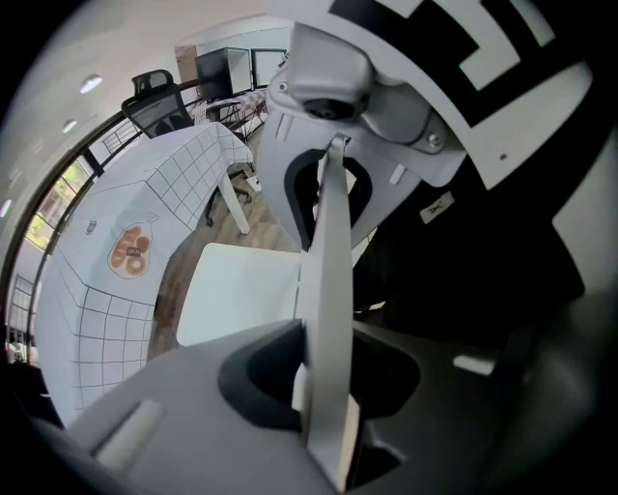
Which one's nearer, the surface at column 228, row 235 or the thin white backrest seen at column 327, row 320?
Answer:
thin white backrest seen at column 327, row 320
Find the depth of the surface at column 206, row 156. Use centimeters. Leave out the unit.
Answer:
43.2
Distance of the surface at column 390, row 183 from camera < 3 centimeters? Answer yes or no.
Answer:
no
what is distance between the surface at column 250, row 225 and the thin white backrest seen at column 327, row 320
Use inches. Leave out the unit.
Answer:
45.1
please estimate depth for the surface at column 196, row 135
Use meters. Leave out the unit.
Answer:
0.353
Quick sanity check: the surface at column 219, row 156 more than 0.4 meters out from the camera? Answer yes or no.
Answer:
yes
